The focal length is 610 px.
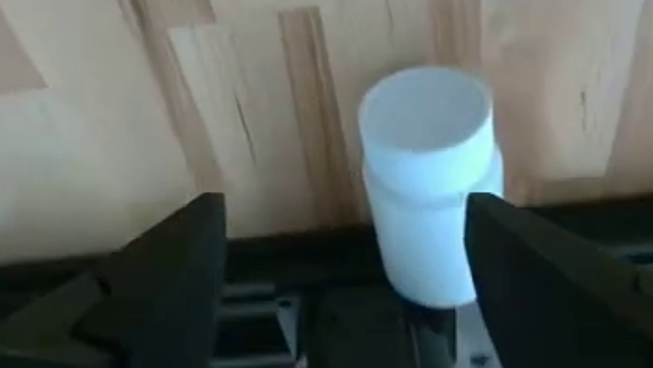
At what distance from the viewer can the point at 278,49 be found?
175 mm

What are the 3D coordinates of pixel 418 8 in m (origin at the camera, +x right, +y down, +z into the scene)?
(0.026, -0.049, 0.167)

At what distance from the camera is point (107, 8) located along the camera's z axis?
163 millimetres

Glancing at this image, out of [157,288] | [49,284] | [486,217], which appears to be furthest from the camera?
[49,284]

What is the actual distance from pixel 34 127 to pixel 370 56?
112 millimetres

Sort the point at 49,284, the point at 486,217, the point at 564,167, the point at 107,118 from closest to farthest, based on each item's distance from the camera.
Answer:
the point at 486,217 → the point at 107,118 → the point at 564,167 → the point at 49,284

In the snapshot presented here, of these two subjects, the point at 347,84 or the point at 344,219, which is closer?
the point at 347,84

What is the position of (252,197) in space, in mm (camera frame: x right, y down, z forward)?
(-27, 4, 222)

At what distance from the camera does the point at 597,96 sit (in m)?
0.191

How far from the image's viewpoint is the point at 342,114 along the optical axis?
0.637 ft

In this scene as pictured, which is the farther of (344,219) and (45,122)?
(344,219)

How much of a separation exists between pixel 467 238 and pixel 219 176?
4.80 inches

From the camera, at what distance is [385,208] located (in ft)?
0.569

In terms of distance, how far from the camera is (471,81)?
16.5 cm

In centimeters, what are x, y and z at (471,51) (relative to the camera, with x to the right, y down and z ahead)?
(4.2, -3.9, 17.7)

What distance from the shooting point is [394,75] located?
0.171m

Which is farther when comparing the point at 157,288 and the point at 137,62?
the point at 137,62

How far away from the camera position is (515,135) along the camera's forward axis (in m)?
0.203

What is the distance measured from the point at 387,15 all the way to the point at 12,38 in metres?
0.109

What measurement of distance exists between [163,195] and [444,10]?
4.67 inches

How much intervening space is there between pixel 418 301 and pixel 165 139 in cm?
9.8

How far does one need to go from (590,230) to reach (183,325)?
0.180 meters

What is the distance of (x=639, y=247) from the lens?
0.221 metres
